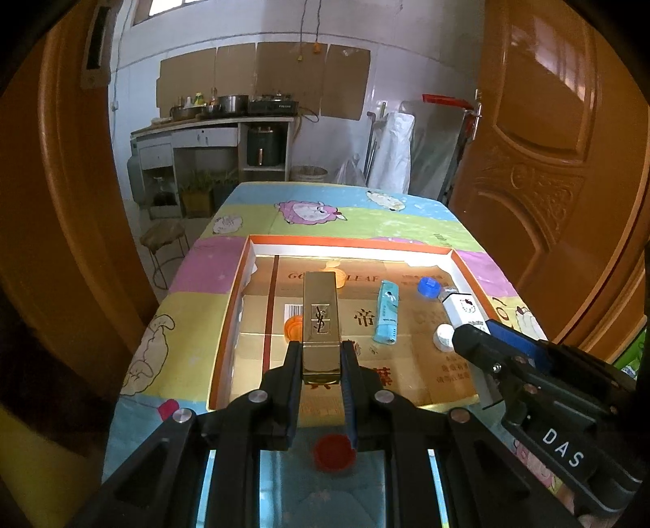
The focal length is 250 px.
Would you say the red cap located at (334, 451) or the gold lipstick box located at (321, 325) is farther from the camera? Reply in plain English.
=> Between the red cap located at (334, 451) and the gold lipstick box located at (321, 325), the object deeper in the scene is the red cap.
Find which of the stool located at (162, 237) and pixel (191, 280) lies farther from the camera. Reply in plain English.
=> Between the stool located at (162, 237) and pixel (191, 280), the greater distance from the camera belongs to the stool located at (162, 237).
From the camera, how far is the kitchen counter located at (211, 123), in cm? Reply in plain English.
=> The camera sees the kitchen counter located at (211, 123) at a depth of 119.3 centimeters.
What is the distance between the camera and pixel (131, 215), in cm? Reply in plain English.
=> In camera coordinates, pixel (131, 215) has a depth of 167.1 centimeters.
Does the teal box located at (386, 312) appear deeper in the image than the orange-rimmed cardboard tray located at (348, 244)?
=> no
